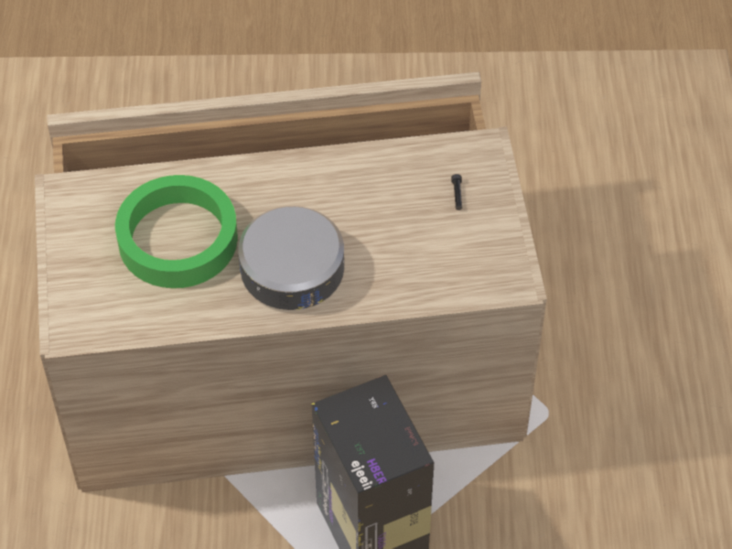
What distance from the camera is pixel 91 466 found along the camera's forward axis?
1.535m

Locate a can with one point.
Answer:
[291,258]

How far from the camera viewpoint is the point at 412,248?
145.1cm

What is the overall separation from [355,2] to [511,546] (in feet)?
6.016

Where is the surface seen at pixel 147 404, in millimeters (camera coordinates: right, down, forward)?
(-182, 109, 1465)

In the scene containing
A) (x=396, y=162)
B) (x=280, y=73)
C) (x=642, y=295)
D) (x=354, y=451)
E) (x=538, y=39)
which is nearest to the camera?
(x=354, y=451)

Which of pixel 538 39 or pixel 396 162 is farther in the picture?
pixel 538 39

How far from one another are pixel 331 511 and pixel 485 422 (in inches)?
6.41

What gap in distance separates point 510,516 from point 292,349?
0.900ft

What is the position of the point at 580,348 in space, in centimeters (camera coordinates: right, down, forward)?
(20.2, 6.9, 165.8)

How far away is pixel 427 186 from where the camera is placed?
1488mm

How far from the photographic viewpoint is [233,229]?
1.432 metres

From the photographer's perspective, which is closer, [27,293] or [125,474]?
[125,474]

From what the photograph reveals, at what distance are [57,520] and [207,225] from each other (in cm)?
30.7

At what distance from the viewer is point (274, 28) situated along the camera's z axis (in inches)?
124.99

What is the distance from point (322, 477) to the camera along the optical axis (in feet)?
4.894

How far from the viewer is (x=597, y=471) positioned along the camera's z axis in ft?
5.191

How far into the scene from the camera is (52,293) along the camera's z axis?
4.676ft
